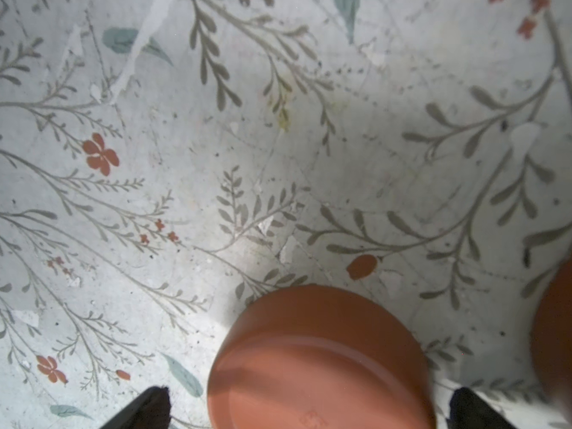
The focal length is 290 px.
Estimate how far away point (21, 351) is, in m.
0.157
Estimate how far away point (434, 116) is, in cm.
7.9
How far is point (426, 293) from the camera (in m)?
0.096
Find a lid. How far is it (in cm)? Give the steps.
Position in the image: (327, 418)
Endpoints: (207, 393), (431, 393)
Size in the image = 431 − 207 = 224 px
True size ≈ 7.5 cm
Distance from the camera = focal length × true size ÷ size in the image = 290 × 7.5 ÷ 224 = 9.7 cm
